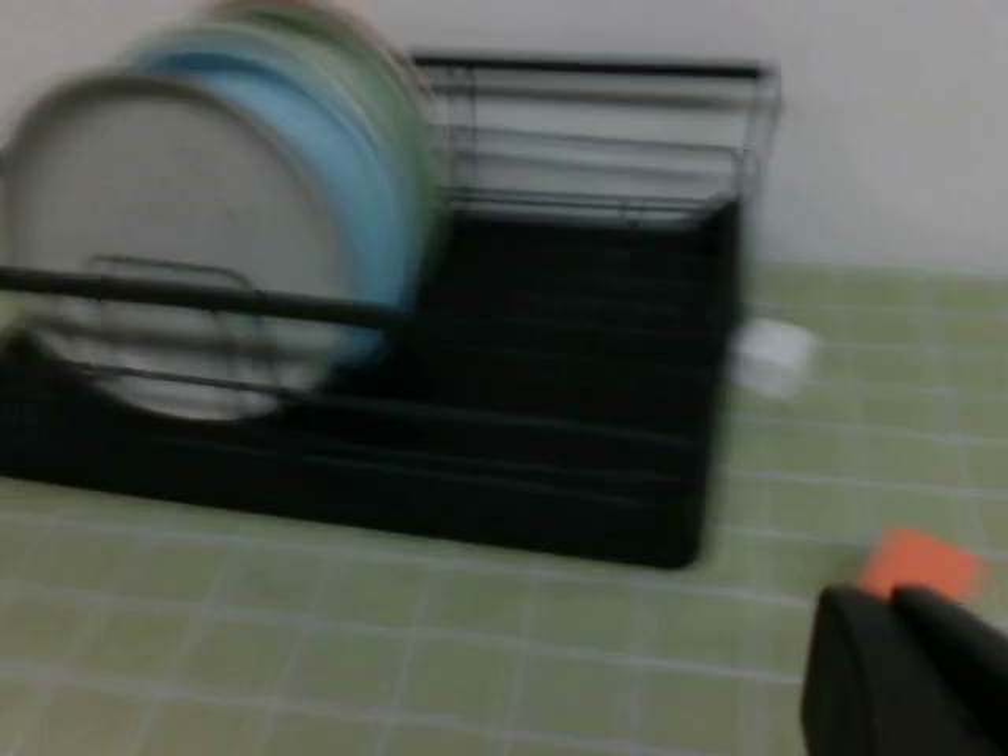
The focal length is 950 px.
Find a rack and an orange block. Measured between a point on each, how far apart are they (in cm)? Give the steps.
Rack: at (583, 426), depth ~ 48.9 cm
Orange block: at (922, 559), depth ~ 40.3 cm
Difference in the image plane ~ 14.4 cm
Depth difference = 48.9 - 40.3 = 8.6 cm
Straight-line distance = sqrt(difference in the image plane**2 + depth difference**2) = sqrt(14.4**2 + 8.6**2) = 16.8 cm
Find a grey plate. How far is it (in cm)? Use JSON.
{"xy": [156, 222], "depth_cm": 48.6}
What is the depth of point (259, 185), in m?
0.459
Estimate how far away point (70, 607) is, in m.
0.415
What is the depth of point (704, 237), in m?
0.643
